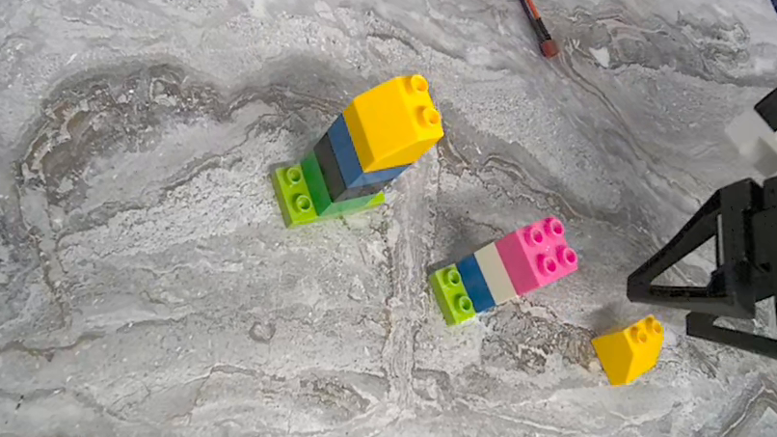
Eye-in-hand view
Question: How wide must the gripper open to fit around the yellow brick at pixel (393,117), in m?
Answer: around 0.041 m

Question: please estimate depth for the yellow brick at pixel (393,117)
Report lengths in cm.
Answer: around 30.2 cm

